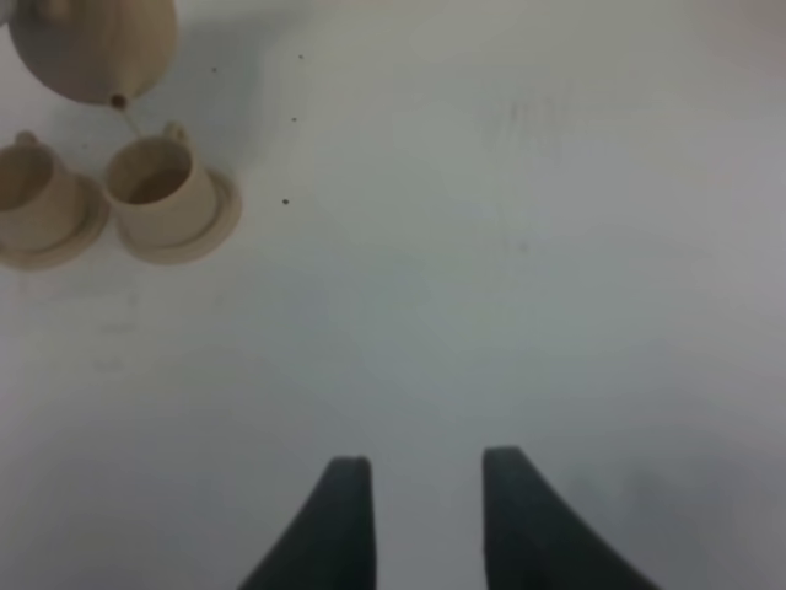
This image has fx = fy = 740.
> Move the end effector until it points at the teapot near (100, 52) — how far in each direction, sideways and vertical?
Left by 15.5 cm, then up by 4.4 cm
> If the end effector travels 64 cm straight along where it's pointed, does it stop short of the teapot near (100, 52)?
No
